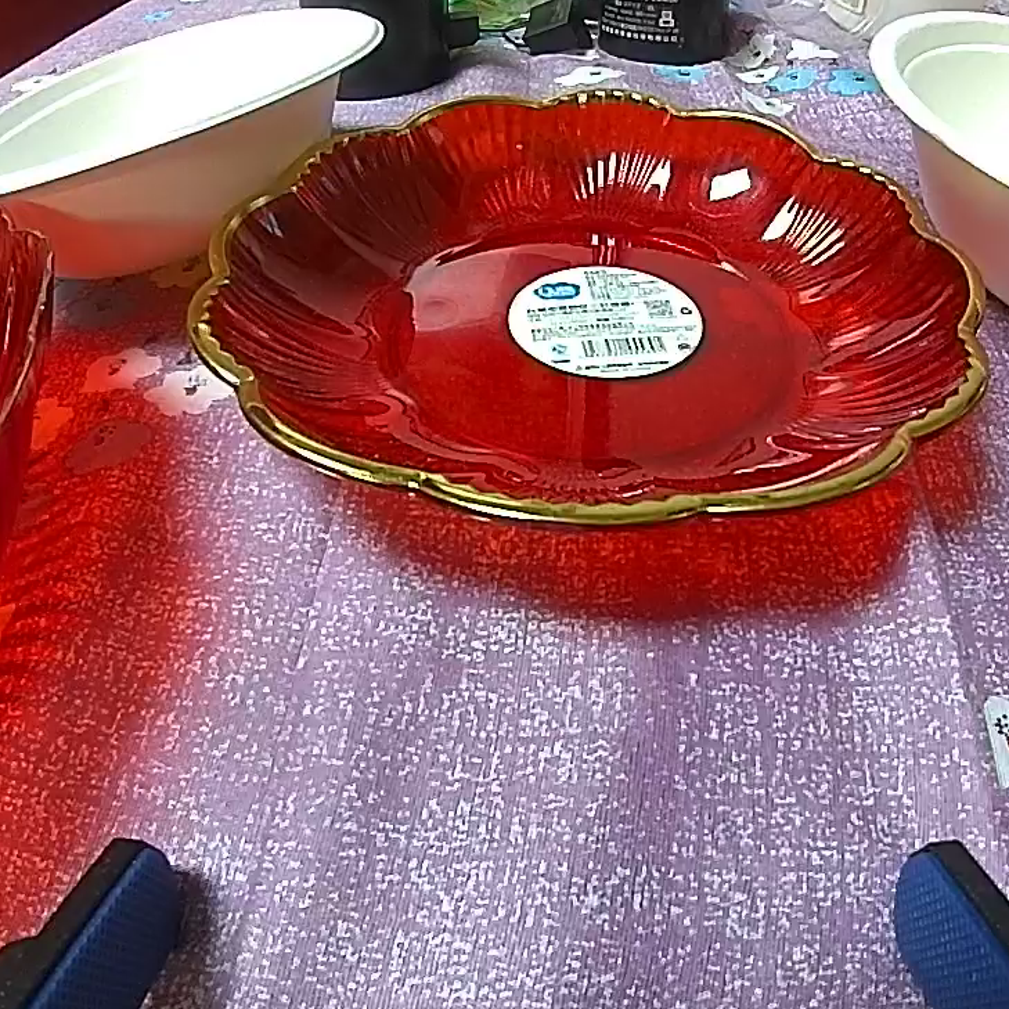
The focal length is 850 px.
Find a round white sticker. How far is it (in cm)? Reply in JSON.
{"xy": [584, 320], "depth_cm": 18.4}
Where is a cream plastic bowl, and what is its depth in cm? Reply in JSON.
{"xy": [123, 158], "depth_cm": 14.7}
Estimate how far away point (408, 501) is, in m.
0.15
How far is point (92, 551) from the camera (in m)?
0.15
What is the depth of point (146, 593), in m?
0.14
